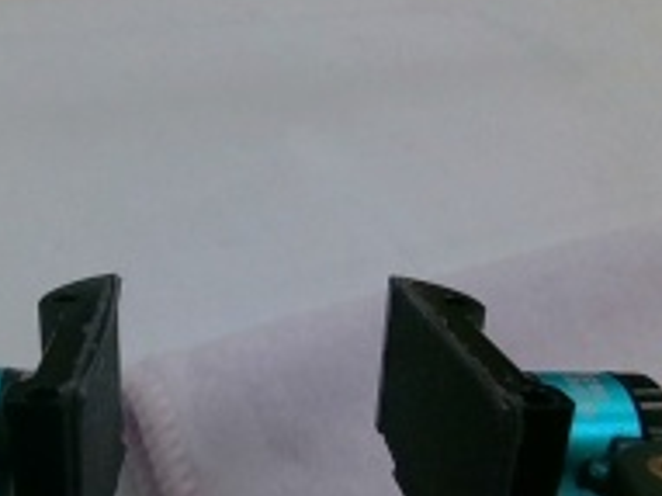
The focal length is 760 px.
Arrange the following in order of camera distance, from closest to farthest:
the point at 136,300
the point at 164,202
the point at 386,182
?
the point at 136,300
the point at 164,202
the point at 386,182

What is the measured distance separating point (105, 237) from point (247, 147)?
5.6 cm

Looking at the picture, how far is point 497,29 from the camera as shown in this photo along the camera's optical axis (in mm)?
312

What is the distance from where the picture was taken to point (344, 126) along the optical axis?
0.234 meters

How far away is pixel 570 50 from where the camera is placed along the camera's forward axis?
0.319 meters

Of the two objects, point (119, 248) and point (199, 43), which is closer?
point (119, 248)

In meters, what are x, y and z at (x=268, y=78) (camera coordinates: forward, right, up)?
(0.240, -0.020, 0.053)

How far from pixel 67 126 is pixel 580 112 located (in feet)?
0.587

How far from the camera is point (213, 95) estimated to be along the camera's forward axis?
0.224 metres

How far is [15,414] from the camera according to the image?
68mm

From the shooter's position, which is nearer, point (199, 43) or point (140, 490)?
point (140, 490)

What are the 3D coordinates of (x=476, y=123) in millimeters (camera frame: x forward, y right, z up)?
(259, 45, 39)

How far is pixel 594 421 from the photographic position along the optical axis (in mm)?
84

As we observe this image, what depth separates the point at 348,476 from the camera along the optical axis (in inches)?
5.93

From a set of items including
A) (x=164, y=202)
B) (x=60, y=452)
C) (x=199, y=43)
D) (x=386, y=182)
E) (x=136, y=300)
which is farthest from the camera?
(x=199, y=43)

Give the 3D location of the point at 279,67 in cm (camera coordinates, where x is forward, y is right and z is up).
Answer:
(24.5, -1.7, 5.7)

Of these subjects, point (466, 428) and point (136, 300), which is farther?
point (136, 300)

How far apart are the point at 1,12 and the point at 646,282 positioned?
0.202 m

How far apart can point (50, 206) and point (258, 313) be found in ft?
0.183

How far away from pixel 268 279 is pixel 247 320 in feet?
0.050

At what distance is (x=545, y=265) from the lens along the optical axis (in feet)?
0.698

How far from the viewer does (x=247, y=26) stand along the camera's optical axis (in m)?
0.258
